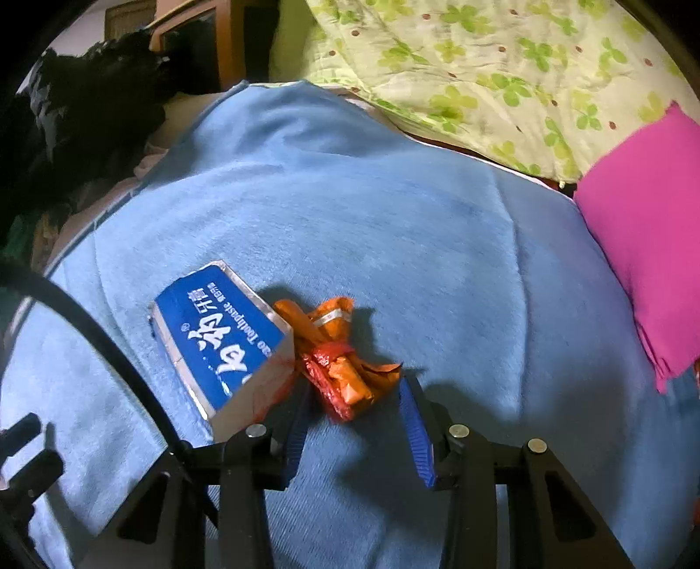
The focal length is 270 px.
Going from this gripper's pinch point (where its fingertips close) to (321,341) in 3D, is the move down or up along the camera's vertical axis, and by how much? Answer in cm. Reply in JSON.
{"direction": "up", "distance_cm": 2.1}

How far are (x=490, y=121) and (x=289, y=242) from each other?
51.0 centimetres

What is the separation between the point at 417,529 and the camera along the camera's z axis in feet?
0.298

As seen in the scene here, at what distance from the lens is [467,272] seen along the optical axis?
0.614ft

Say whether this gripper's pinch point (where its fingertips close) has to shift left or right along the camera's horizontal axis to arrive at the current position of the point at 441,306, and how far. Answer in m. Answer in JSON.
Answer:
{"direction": "right", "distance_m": 0.055}

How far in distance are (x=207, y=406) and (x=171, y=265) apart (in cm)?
15.1

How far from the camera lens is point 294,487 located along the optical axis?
10.4 centimetres

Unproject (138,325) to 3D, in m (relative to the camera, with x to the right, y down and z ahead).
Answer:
(-0.160, 0.012, 0.152)

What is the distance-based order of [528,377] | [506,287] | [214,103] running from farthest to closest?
[214,103] > [506,287] > [528,377]

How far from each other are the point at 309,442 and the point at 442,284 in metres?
0.132

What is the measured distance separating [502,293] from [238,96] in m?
0.499

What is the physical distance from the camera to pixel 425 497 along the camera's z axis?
10.1 centimetres

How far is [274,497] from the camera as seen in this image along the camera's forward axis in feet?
0.329

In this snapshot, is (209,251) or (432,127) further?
(432,127)

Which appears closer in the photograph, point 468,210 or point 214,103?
point 468,210

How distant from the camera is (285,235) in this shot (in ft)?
0.681

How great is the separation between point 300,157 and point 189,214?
0.160 m

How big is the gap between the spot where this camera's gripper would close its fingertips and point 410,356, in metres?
0.037

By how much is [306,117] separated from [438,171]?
0.675 feet

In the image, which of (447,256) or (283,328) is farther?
(447,256)

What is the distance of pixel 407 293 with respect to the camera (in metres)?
0.174

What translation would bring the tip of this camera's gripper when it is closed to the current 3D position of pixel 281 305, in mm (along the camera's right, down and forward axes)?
(-39, -38, 8)

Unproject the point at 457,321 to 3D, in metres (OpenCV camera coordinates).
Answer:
(0.065, 0.008, 0.161)

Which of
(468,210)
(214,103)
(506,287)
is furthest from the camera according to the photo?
(214,103)

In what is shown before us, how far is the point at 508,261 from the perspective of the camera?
197mm

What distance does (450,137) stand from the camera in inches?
16.00

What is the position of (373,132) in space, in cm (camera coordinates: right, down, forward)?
(2.9, -27.0, 35.0)
